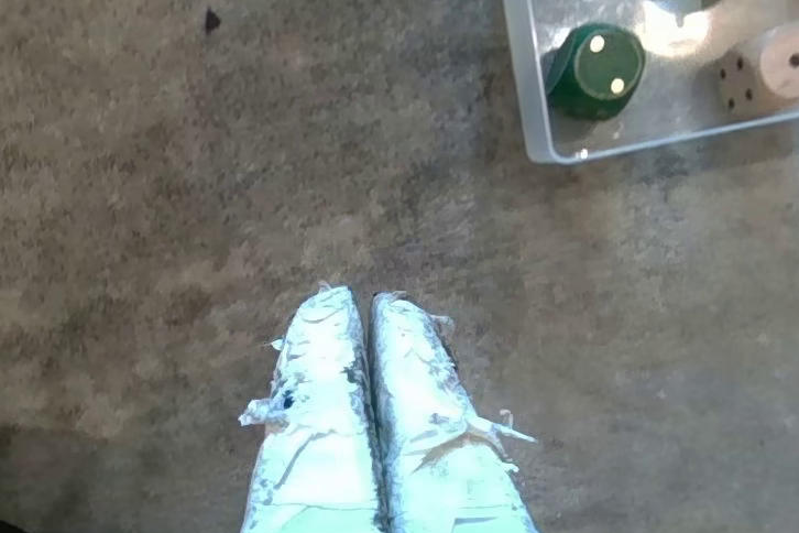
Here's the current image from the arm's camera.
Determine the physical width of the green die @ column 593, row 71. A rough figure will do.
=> approx. 6 cm
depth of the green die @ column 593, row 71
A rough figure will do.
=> approx. 47 cm
